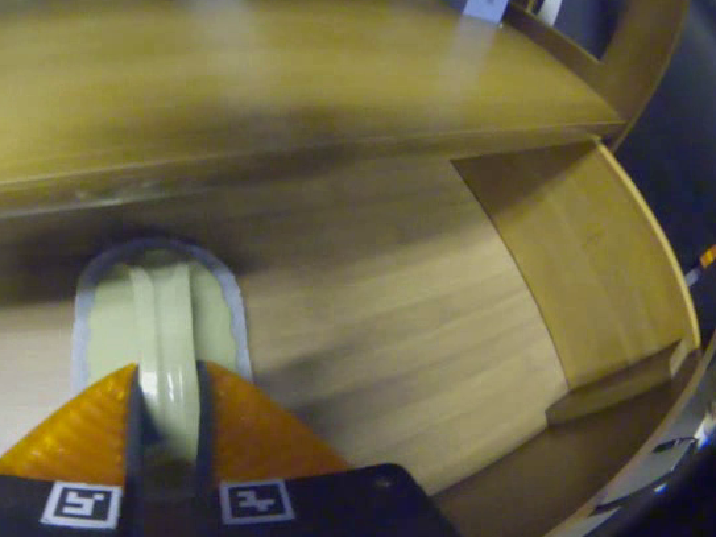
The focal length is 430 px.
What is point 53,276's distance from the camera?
16.3cm

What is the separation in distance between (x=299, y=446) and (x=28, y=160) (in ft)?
0.347

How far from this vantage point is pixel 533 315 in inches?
10.48

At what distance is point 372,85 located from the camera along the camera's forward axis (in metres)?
0.135

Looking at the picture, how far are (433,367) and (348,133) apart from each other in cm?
15.1

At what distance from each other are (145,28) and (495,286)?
0.243m

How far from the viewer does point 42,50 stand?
3.72 inches

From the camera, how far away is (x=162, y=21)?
122 millimetres

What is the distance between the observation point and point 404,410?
203mm

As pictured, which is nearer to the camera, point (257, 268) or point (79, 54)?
point (79, 54)

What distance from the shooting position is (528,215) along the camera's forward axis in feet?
0.878

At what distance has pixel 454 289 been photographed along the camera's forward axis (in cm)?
25.1

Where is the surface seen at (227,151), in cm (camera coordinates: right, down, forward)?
(-3.0, -3.2, 9.7)

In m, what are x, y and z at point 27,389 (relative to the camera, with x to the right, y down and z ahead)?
(-0.130, 0.066, 0.137)

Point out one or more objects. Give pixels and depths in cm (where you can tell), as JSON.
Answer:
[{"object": "pale green slipper", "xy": [162, 327]}, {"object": "desk", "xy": [114, 99], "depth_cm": 9.3}]

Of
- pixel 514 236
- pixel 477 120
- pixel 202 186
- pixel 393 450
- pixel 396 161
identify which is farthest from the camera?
pixel 514 236

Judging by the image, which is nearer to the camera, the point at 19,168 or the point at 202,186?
the point at 19,168
